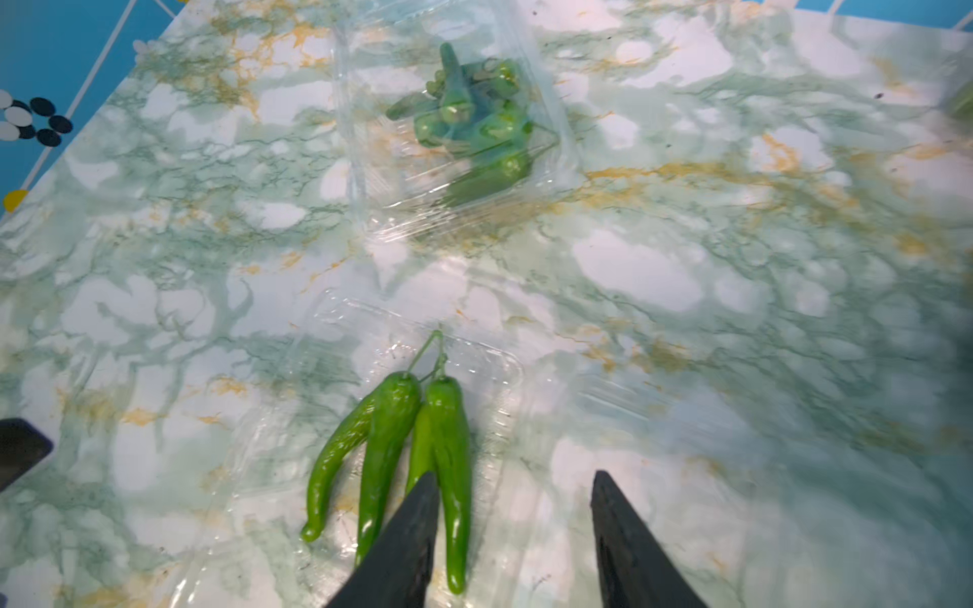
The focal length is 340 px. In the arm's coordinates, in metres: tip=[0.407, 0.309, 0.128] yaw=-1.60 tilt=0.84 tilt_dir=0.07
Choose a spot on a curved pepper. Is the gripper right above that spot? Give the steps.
Curved pepper: at (349, 433)
Spot straight below the gripper: (526, 465)
Gap right in the image ~ -0.103 m
Gap up in the image ~ 0.015 m
Image right, in the arm's axes = (cos(yaw), sin(yaw)) = (cos(-1.60), sin(-1.60)) = (-0.029, -1.000)
Image up, in the arm's axes = (-sin(yaw), cos(yaw)) = (1.000, -0.029)
Move = gap right * image right + gap up * image up = -0.103 * (-0.029, -1.000) + 0.015 * (1.000, -0.029) = (0.018, 0.103) m
Goal = tip + move = (0.407, 0.309) + (0.018, 0.103) = (0.425, 0.412) m
Distance to move = sqrt(0.018**2 + 0.103**2) = 0.105 m
Lined up (within 0.02 m)? 0.105 >= 0.02, so no
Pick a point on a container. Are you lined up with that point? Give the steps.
Container: at (380, 77)
Spot straight below the gripper: (526, 465)
Gap right in the image ~ -0.134 m
Gap up in the image ~ 0.306 m
Image right, in the arm's axes = (cos(yaw), sin(yaw)) = (cos(-1.60), sin(-1.60)) = (-0.029, -1.000)
Image up, in the arm's axes = (-sin(yaw), cos(yaw)) = (1.000, -0.029)
Move = gap right * image right + gap up * image up = -0.134 * (-0.029, -1.000) + 0.306 * (1.000, -0.029) = (0.310, 0.125) m
Goal = tip + move = (0.407, 0.309) + (0.310, 0.125) = (0.717, 0.434) m
Distance to move = sqrt(0.310**2 + 0.125**2) = 0.334 m
Lined up (within 0.02 m)? 0.334 >= 0.02, so no
